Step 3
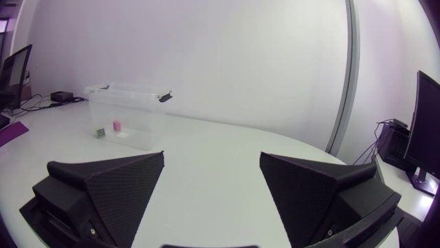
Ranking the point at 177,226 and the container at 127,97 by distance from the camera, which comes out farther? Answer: the container at 127,97
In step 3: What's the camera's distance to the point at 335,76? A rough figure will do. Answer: 26 inches
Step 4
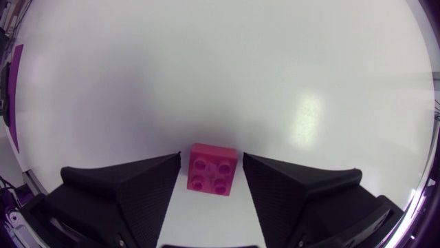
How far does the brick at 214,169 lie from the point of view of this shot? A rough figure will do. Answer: 4 inches
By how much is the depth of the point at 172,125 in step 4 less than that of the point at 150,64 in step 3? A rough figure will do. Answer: 25 inches
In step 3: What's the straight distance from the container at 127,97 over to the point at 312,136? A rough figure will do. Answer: 37 inches
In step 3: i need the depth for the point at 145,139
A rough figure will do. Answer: 17 inches
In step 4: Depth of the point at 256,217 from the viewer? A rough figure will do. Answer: 5 inches
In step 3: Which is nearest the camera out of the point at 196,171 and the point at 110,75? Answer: the point at 196,171
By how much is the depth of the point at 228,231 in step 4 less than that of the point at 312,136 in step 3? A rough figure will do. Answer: 26 inches
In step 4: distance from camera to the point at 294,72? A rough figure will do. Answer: 4 inches
